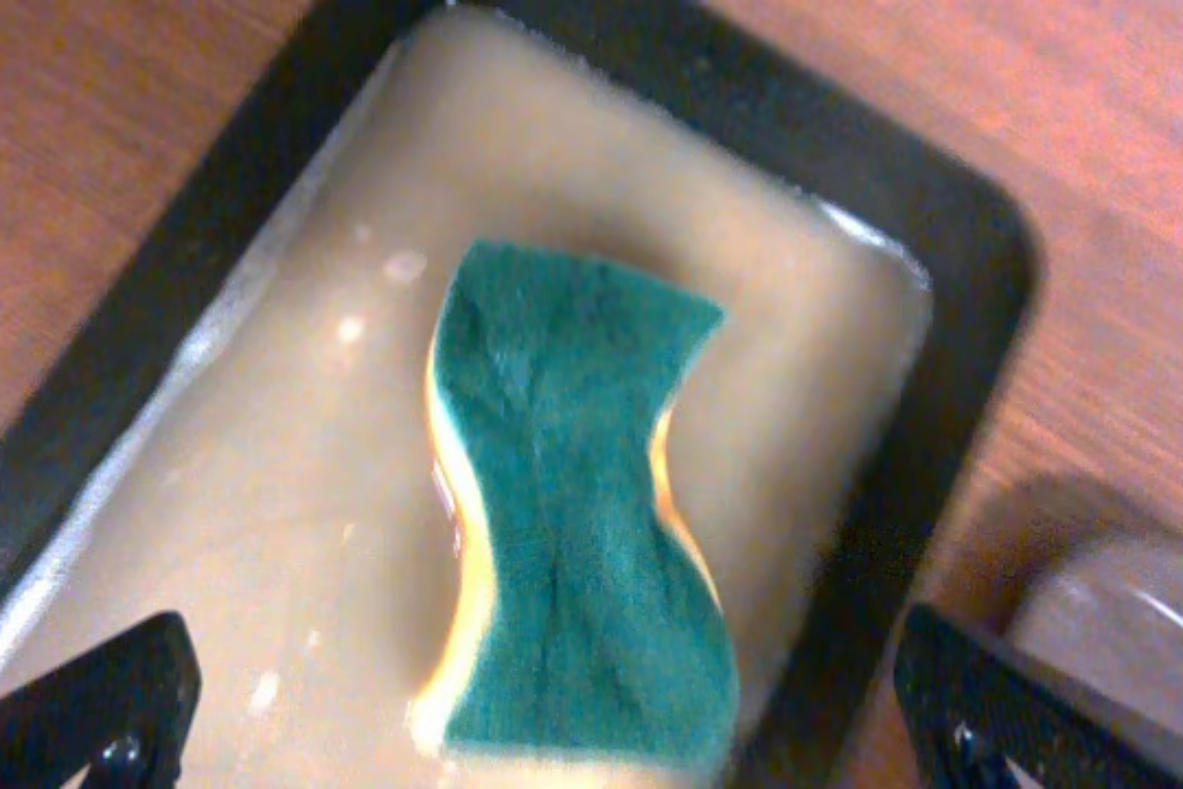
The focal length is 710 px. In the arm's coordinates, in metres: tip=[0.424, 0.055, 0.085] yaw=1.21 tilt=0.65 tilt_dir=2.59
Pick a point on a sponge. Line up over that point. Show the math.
Sponge: pixel (586, 669)
Spot straight below the gripper: (505, 601)
Error right in the picture ≈ 0.018 m
Error up in the picture ≈ -0.014 m
Picture right, in the arm's axes = (cos(yaw), sin(yaw)) = (cos(1.21), sin(1.21)) = (0.353, 0.936)
Picture up, in the arm's axes = (-sin(yaw), cos(yaw)) = (-0.936, 0.353)
Move = error right × picture right + error up × picture up = 0.018 × (0.353, 0.936) + (-0.014) × (-0.936, 0.353) = (0.019, 0.012) m
Target = tip + move = (0.424, 0.055) + (0.019, 0.012) = (0.443, 0.067) m
Length of the move = √(0.019² + 0.012²) = 0.022 m
Already lined up (within 0.02 m)? 0.022 ≥ 0.02, so no
